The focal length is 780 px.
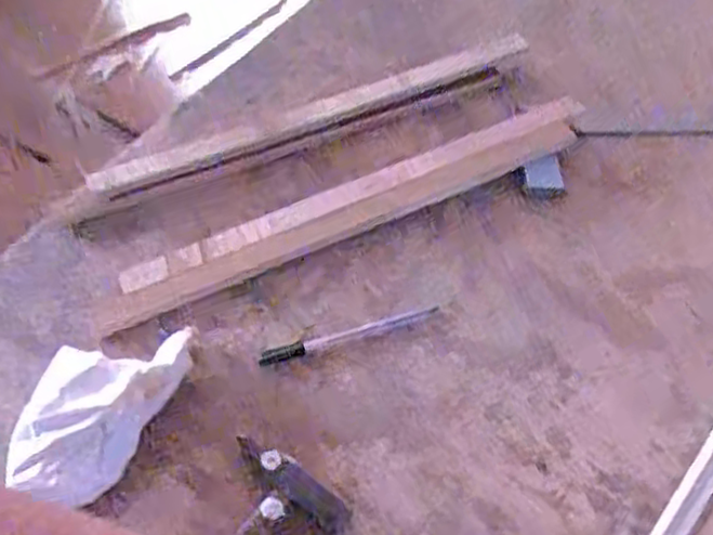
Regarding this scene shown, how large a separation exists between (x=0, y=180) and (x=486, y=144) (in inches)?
17.68

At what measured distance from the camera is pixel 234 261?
699 millimetres

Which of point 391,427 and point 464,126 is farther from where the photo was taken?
point 464,126

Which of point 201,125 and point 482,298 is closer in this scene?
point 482,298

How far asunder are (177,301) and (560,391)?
33.4 centimetres

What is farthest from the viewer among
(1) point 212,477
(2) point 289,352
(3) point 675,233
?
(3) point 675,233

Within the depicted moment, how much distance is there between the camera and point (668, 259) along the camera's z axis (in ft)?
2.343

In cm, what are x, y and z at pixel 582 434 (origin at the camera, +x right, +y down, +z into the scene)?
(17.6, 13.0, 60.0)

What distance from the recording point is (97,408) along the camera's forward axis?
579mm

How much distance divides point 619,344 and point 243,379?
1.039 feet

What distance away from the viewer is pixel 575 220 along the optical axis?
29.28 inches

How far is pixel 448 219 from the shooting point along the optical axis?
722 millimetres

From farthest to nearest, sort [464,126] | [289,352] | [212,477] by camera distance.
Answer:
[464,126] → [289,352] → [212,477]

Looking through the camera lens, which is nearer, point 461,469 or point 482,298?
point 461,469

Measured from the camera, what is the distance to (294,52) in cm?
79.1

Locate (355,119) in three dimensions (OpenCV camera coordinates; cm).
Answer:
(-0.1, -15.5, 81.5)

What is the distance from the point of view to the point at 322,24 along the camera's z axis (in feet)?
2.786

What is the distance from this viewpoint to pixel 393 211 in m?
0.721

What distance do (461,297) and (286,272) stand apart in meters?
0.157

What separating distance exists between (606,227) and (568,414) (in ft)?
0.702

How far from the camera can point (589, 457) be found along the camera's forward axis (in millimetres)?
588

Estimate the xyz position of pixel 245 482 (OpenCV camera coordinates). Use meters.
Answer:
(-0.081, 0.156, 0.568)

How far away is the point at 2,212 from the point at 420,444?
0.419 metres
